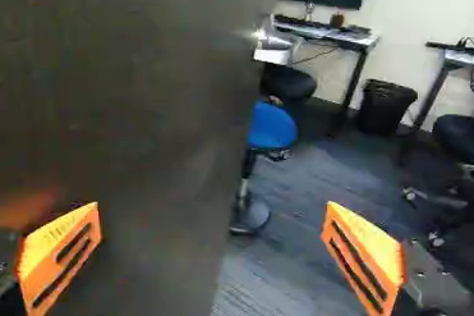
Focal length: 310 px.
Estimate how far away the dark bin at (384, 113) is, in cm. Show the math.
Physical size ≈ 42.1 cm
Opposite edges: (380, 134), (392, 84)
Size in the image = √((392 - 380)² + (134 - 84)²) = 51 px
Distance from the camera = focal length · physical size / size in the image = 310 · 42.1 / 51 = 255.9 cm
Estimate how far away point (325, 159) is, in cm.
215.2
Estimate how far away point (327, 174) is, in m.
1.984
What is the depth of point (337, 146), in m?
2.335
